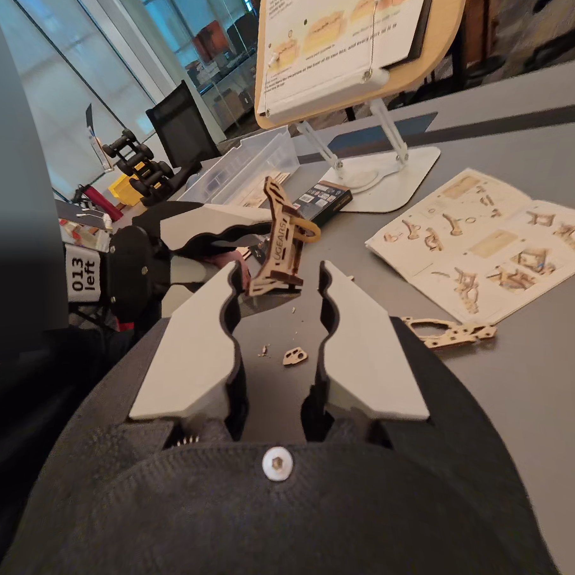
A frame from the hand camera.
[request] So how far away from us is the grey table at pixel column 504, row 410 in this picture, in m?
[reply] 0.198 meters or so.
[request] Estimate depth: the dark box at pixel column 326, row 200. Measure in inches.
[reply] Somewhere near 17.9 inches.
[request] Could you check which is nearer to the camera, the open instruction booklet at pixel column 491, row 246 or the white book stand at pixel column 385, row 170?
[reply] The open instruction booklet, I think.
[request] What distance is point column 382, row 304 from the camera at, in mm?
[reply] Estimated at 306 millimeters.
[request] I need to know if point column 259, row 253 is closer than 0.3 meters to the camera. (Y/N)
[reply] N
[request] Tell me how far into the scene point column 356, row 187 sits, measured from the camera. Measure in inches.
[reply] Roughly 18.6 inches from the viewpoint.
